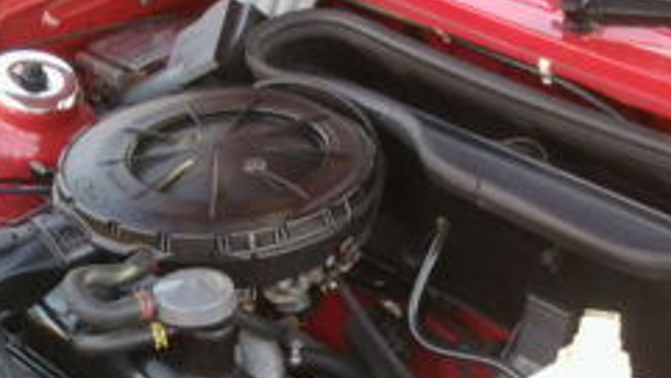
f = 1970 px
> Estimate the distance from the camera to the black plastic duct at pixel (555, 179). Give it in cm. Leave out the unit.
159
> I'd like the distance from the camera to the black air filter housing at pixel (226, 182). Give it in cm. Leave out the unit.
160
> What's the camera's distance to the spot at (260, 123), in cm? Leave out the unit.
169
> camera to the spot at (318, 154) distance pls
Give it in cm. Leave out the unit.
164
